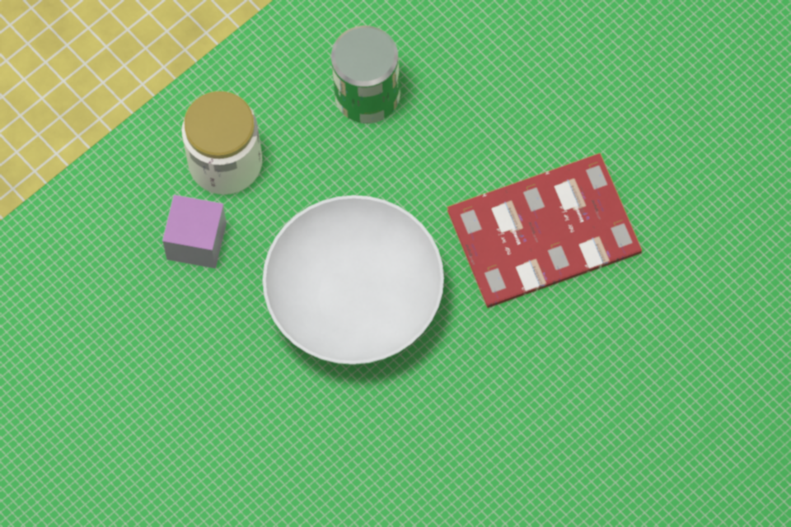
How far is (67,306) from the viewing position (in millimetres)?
3955

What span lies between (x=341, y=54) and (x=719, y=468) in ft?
2.025

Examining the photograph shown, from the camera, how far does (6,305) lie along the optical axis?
12.984 feet

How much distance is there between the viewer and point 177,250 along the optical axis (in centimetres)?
394.0

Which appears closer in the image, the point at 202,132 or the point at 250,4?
the point at 202,132

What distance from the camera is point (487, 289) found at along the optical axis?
3.940 m

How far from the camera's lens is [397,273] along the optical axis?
3954 mm

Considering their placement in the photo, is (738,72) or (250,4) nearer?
(738,72)

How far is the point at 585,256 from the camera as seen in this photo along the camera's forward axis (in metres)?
3.952

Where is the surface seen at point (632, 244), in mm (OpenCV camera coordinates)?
(263, -22, 3957)

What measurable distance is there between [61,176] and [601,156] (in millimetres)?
607

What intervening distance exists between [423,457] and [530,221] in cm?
29.7

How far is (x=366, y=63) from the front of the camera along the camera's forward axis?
154.96 inches

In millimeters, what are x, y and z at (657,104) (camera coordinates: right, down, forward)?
(297, -179, 4030)

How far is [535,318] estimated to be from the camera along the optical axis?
393.8cm

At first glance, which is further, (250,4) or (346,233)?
(250,4)

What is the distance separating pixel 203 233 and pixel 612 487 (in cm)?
52.9
